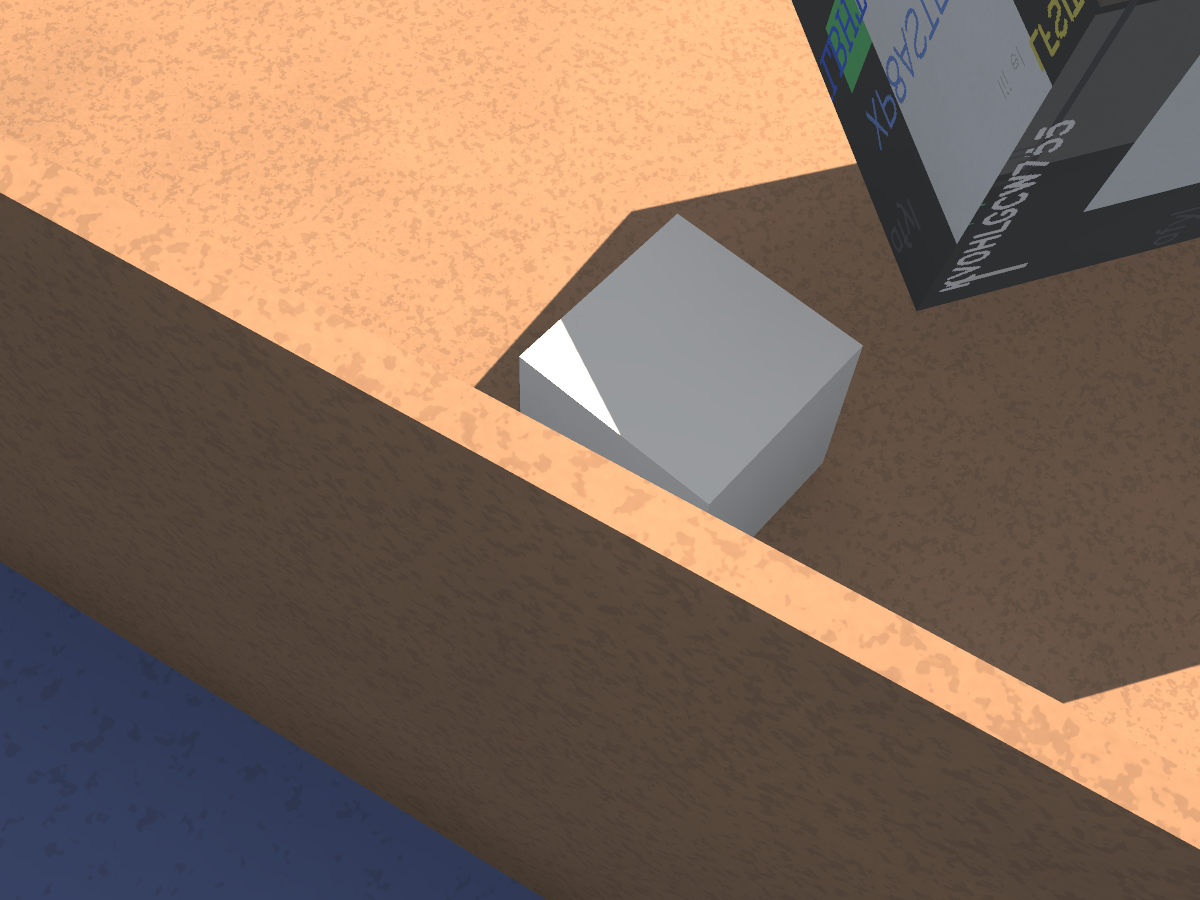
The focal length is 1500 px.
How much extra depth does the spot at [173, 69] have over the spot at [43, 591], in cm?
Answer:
5
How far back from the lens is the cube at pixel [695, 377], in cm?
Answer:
21
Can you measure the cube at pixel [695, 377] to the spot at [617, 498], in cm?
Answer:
10
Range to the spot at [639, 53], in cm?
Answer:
28
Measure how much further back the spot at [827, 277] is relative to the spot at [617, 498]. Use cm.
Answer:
15
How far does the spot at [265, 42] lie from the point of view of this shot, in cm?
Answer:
28
